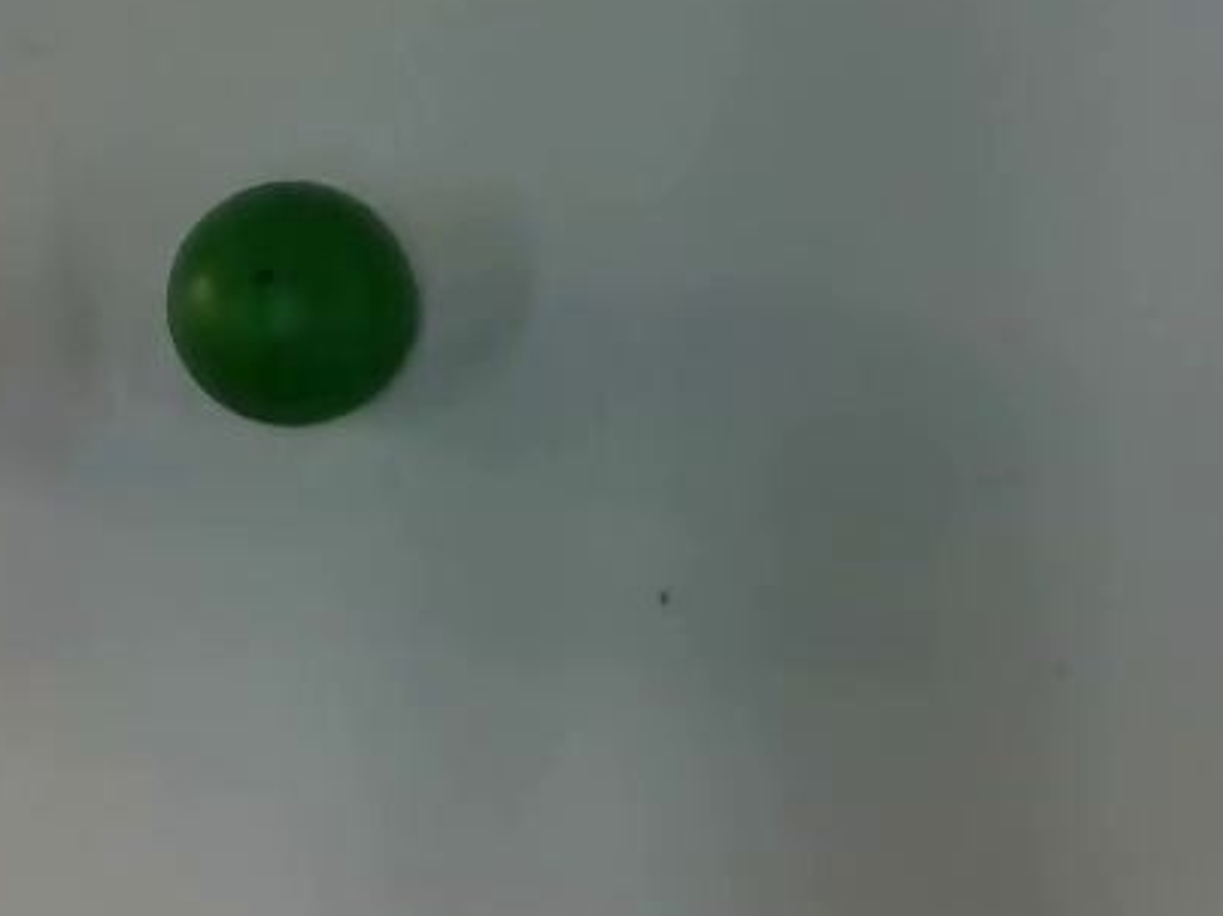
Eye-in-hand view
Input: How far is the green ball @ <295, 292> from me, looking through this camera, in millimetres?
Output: About 312 mm
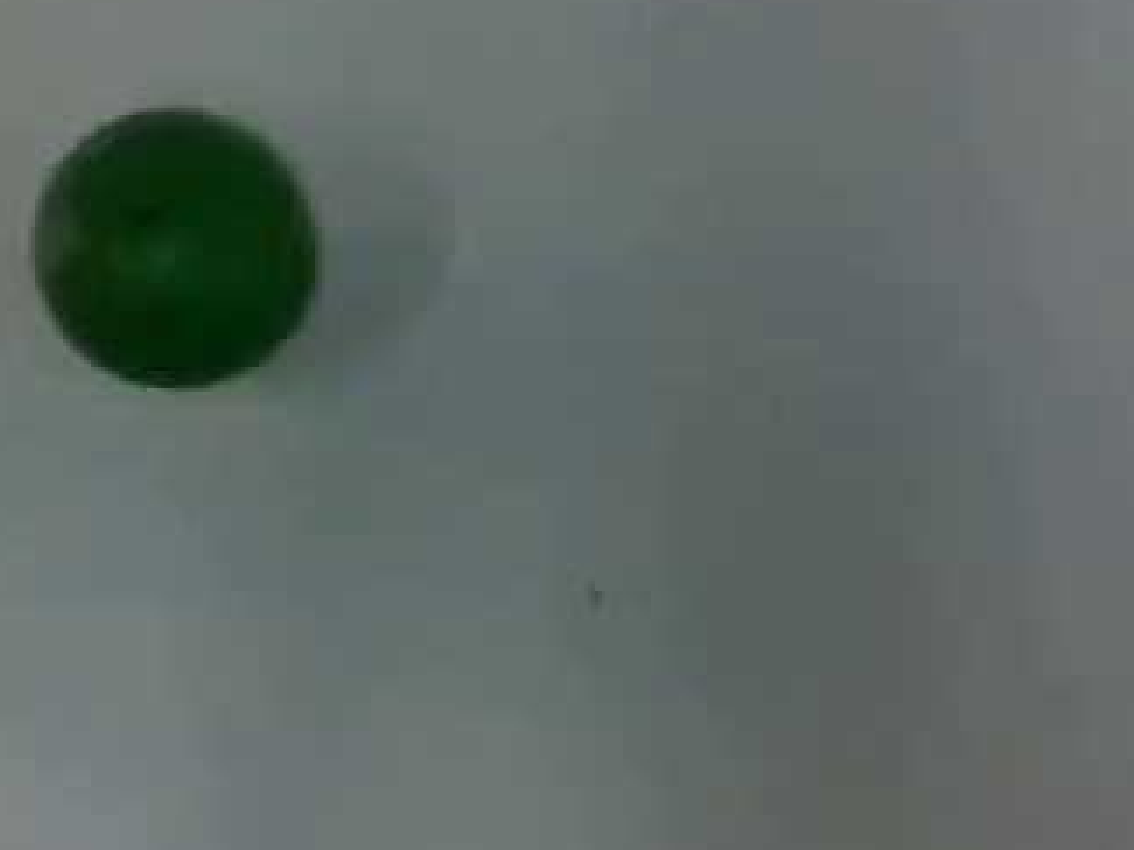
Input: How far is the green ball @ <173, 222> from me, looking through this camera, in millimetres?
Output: About 314 mm
